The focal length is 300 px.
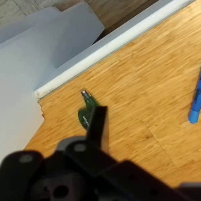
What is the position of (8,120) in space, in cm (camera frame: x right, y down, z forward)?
(-14.7, 3.2, 50.9)

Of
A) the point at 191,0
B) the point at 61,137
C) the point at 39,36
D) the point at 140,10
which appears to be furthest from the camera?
the point at 140,10

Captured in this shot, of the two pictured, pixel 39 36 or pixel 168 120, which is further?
pixel 39 36

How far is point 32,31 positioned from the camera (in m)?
0.722

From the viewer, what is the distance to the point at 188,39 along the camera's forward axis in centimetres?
48.9

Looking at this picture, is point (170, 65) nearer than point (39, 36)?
Yes

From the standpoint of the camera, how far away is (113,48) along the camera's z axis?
1.723ft

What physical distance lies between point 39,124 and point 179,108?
265mm

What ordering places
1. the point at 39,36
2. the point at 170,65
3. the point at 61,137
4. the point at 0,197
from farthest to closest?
the point at 39,36 > the point at 61,137 > the point at 170,65 > the point at 0,197

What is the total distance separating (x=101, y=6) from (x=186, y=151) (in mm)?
871

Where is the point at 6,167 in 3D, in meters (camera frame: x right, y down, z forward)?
(-0.032, 0.023, 0.108)

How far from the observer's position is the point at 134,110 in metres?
0.562

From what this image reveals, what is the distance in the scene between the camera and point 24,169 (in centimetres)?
10.6

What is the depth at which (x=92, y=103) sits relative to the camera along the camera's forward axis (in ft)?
1.844

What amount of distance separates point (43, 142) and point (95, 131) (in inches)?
19.98

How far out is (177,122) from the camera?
55.9 centimetres

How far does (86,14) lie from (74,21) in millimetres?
180

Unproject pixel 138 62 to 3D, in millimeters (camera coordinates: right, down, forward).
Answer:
(68, -67, 521)

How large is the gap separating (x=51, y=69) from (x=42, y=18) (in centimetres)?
43.3

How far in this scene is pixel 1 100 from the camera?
518 mm

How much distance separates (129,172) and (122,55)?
17.29 inches

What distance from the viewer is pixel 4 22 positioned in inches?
53.95

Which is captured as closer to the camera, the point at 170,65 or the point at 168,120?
the point at 170,65
